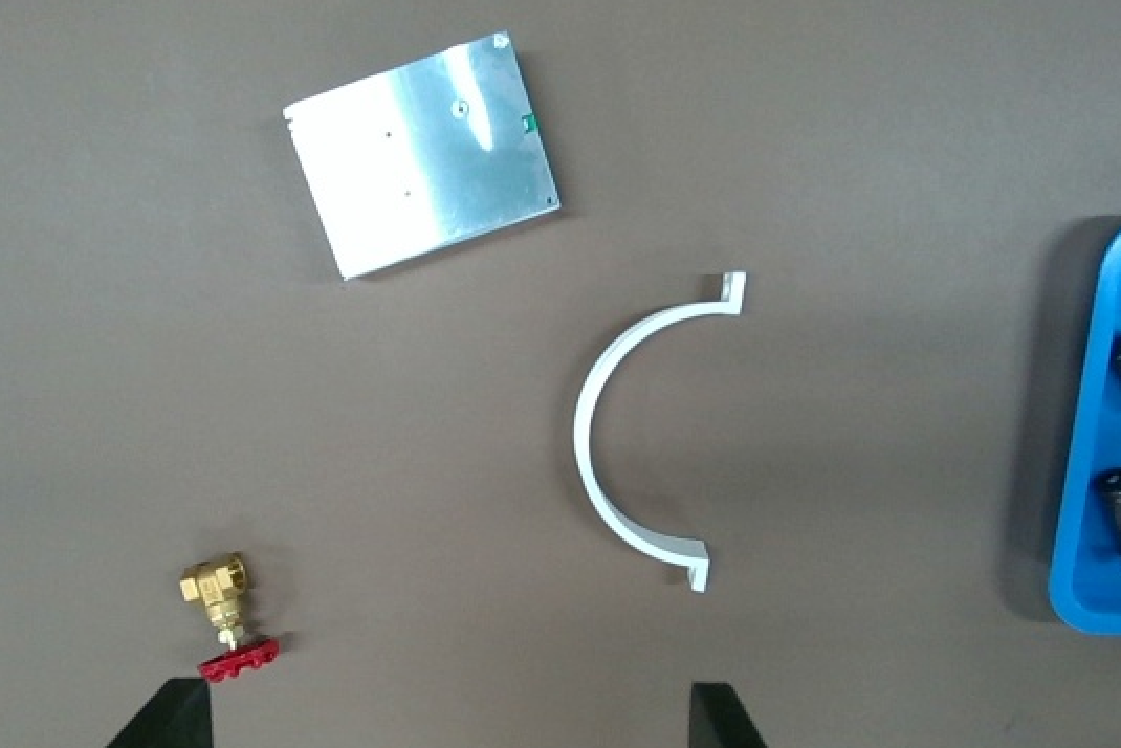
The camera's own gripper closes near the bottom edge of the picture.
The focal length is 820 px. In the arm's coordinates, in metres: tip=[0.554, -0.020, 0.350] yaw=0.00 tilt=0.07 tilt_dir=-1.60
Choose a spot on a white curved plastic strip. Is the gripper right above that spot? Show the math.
White curved plastic strip: pixel (684, 552)
Going straight down, the gripper lands at: (486, 426)
Offset right in the picture ≈ 0.123 m
Offset up in the picture ≈ -0.079 m
Picture right, in the arm's axes = (cos(yaw), sin(yaw)) = (cos(0.00), sin(0.00)) = (1.000, 0.000)
Picture up, in the arm's axes = (-sin(yaw), cos(yaw)) = (0.000, 1.000)
Move = offset right * picture right + offset up * picture up = 0.123 * (1.000, 0.000) + (-0.079) * (0.000, 1.000) = (0.123, -0.079) m
Target = tip + move = (0.554, -0.020) + (0.123, -0.079) = (0.677, -0.099) m
Length of the move = sqrt(0.123^2 + (-0.079)^2) = 0.146 m
Lined up (within 0.02 m)? 0.146 >= 0.02, so no
